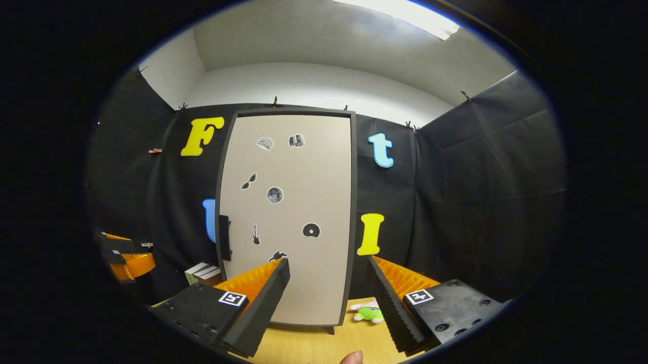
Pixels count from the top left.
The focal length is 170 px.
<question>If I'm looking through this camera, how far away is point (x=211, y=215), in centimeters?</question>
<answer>72.5 cm</answer>
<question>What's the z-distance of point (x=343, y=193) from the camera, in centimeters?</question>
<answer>41.6 cm</answer>
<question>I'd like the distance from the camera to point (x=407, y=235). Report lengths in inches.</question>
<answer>36.6 in</answer>
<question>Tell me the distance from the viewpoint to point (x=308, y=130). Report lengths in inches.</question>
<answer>17.1 in</answer>
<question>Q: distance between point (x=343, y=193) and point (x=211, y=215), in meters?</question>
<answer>0.756 m</answer>
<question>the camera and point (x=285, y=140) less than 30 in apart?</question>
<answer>yes</answer>
